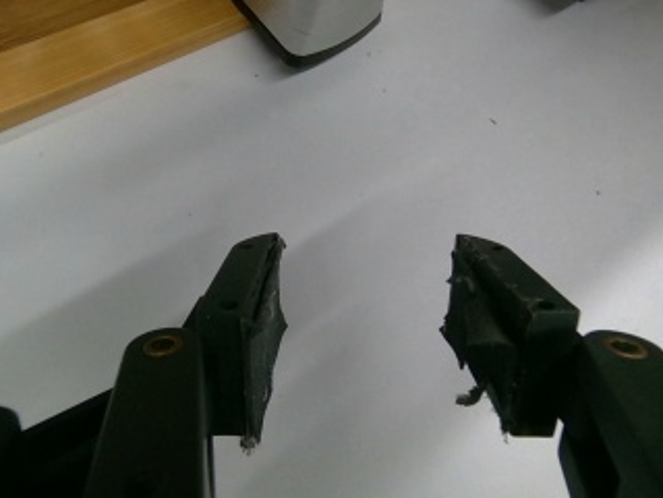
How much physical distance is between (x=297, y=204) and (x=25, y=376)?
105 mm

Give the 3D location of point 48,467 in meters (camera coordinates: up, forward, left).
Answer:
(-0.030, 0.061, 0.039)

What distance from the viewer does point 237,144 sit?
0.570 ft

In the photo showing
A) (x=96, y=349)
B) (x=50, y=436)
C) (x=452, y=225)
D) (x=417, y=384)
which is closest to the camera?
(x=50, y=436)

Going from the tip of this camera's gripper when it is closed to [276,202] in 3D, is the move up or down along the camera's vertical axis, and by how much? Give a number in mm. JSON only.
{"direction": "up", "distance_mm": 25}

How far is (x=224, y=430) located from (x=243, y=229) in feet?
0.316

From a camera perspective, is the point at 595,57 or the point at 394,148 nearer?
the point at 394,148

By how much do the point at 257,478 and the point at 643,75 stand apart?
0.274m

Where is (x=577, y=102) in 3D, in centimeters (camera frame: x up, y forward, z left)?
(7.3, 22.5, -12.3)

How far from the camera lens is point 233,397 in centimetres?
7.7

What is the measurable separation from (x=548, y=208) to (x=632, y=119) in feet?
0.266

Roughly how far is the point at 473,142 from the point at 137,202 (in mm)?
143

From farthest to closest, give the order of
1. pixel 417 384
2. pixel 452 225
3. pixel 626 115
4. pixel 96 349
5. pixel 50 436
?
1. pixel 626 115
2. pixel 452 225
3. pixel 417 384
4. pixel 96 349
5. pixel 50 436

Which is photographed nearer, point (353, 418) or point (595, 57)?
point (353, 418)

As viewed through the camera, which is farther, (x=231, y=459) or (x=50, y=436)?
(x=231, y=459)

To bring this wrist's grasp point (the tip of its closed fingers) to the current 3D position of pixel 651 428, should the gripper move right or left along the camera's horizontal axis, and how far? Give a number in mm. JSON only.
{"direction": "right", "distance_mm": 29}

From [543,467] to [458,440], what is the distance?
0.037m

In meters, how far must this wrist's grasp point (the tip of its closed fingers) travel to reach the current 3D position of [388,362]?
0.064

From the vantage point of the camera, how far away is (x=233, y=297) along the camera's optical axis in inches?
3.08

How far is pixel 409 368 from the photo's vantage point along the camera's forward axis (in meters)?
0.168

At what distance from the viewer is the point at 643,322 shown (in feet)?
0.658

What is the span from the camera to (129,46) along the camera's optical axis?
16.3 centimetres

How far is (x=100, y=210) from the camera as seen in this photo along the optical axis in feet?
0.507

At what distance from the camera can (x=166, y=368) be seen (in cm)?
6.5

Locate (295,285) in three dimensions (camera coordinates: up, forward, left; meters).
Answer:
(-0.013, 0.165, 0.013)

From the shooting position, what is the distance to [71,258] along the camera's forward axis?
149 mm

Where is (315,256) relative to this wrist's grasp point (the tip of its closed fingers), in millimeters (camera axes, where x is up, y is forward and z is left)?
(5, 57, 15)
